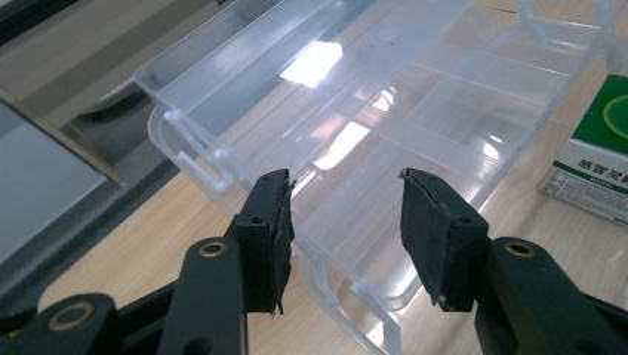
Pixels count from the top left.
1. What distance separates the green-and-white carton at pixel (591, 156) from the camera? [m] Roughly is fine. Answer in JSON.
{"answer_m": 0.24}
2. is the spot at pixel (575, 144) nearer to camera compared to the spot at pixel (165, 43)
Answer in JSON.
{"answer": true}
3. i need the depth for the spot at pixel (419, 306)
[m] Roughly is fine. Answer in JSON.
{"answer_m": 0.28}
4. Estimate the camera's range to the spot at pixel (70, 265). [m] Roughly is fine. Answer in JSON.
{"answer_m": 1.15}
